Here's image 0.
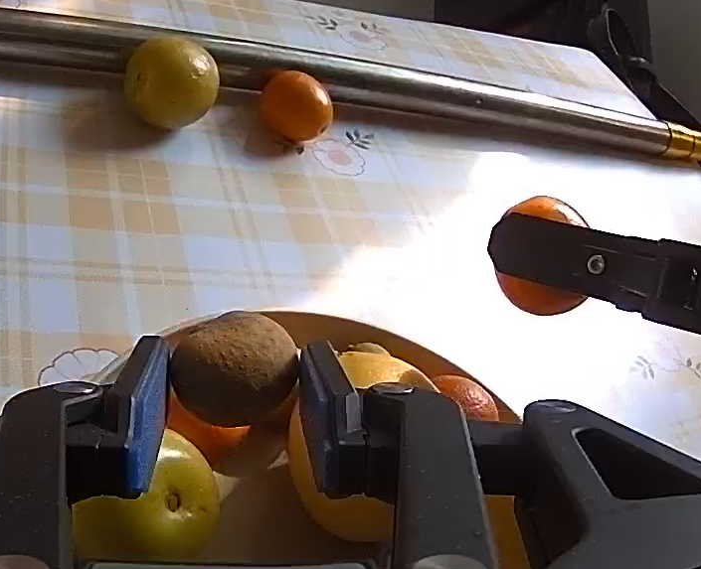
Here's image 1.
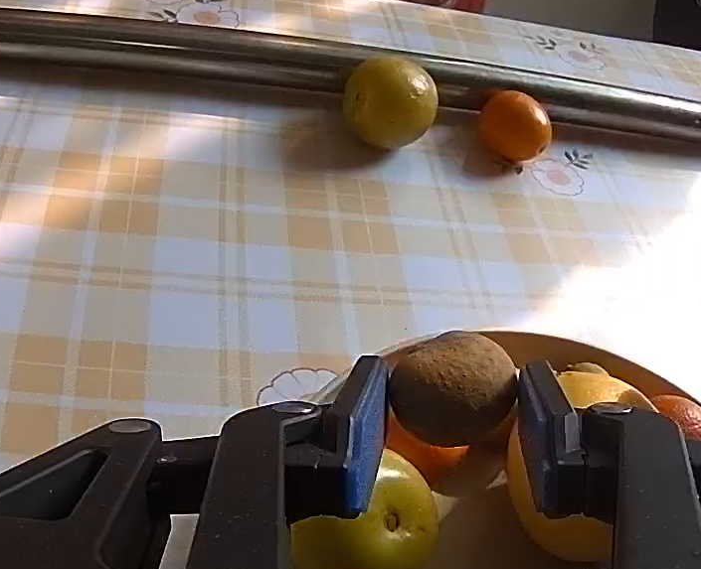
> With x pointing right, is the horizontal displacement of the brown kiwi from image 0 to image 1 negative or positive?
positive
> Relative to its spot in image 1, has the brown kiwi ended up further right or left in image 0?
left
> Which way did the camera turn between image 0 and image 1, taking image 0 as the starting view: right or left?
left
